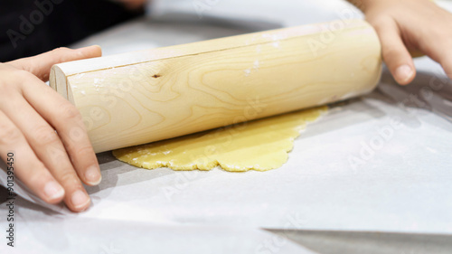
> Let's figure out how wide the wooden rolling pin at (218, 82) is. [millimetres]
60 mm.
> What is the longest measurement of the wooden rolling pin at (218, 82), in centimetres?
22.4 cm.
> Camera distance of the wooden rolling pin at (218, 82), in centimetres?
41.5 cm.
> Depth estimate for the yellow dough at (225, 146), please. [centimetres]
42.4 cm.
